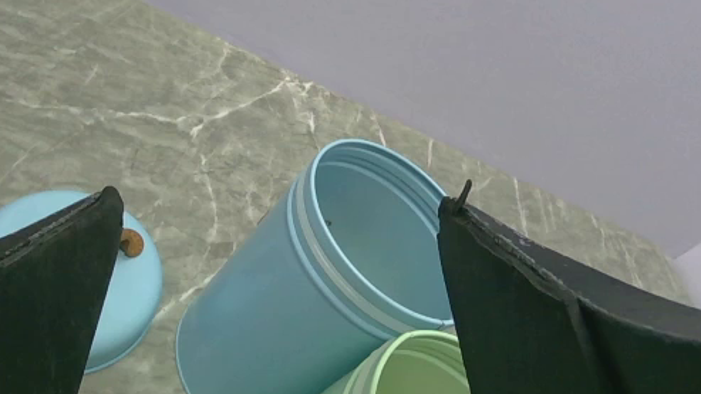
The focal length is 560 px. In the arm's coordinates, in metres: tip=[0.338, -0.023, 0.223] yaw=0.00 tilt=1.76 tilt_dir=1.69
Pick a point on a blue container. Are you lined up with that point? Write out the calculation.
Blue container: at (337, 275)
Spot straight below the gripper: below the picture
Offset right in the picture: about 0.063 m
Offset up in the picture: about 0.047 m
Picture right, in the arm's axes = (cos(yaw), sin(yaw)) = (cos(0.00), sin(0.00)) = (1.000, 0.000)
Picture up, in the arm's axes = (-sin(yaw), cos(yaw)) = (0.000, 1.000)
Move = offset right * picture right + offset up * picture up = 0.063 * (1.000, 0.000) + 0.047 * (0.000, 1.000) = (0.063, 0.047) m
New position = tip + move = (0.338, -0.023) + (0.063, 0.047) = (0.401, 0.024) m
Distance to move = sqrt(0.063^2 + 0.047^2) = 0.079 m
Lined up (within 0.02 m)? 0.079 >= 0.02, so no
